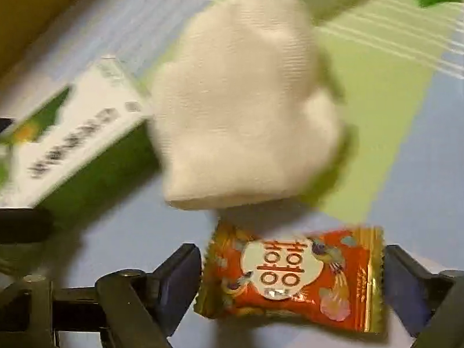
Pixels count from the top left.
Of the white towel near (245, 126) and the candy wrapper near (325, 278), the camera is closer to the candy wrapper.
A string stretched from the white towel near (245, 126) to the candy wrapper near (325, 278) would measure 6.9 cm.
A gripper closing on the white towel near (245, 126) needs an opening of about 7.4 cm.
